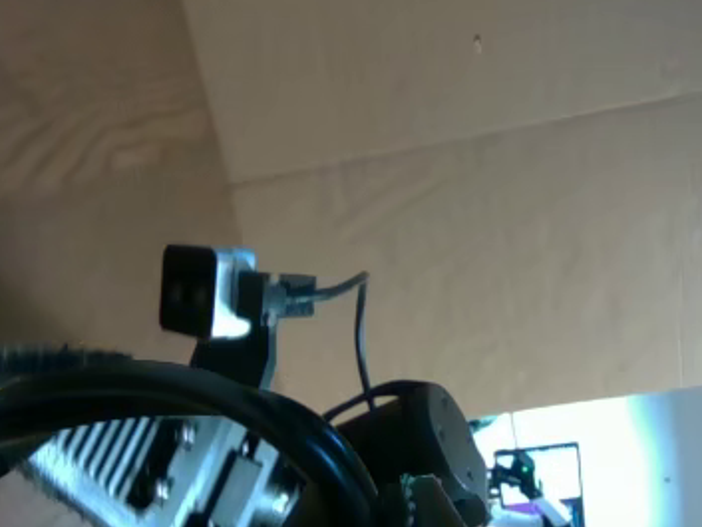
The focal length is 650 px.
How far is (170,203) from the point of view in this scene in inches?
29.02

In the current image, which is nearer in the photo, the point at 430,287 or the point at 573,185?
the point at 573,185

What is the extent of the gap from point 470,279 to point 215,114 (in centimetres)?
41.5

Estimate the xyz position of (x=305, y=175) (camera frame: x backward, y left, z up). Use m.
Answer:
(-0.894, 0.062, 0.119)

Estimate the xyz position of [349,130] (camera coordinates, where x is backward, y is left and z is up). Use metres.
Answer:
(-0.867, 0.002, 0.176)

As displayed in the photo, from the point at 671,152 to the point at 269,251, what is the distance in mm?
553

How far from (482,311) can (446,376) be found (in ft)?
0.381

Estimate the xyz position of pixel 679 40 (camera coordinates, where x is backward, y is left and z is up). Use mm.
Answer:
(-772, -397, 269)

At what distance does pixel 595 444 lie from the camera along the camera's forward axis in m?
3.365

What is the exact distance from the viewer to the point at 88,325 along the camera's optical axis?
1.840ft

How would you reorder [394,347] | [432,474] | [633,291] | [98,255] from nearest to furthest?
[432,474] → [98,255] → [633,291] → [394,347]

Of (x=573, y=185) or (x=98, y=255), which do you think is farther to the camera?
(x=573, y=185)

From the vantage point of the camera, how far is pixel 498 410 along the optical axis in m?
0.954

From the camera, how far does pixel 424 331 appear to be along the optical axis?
93.4cm

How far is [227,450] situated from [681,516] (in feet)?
12.865

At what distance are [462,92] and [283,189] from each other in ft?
0.898

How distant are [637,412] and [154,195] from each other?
127.90 inches

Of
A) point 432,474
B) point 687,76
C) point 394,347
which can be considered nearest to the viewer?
point 432,474

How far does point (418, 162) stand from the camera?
865 millimetres

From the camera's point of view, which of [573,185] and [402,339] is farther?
[402,339]

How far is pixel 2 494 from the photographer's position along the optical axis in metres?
0.442

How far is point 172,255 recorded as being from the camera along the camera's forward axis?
11.50 inches

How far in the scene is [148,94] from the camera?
28.60 inches
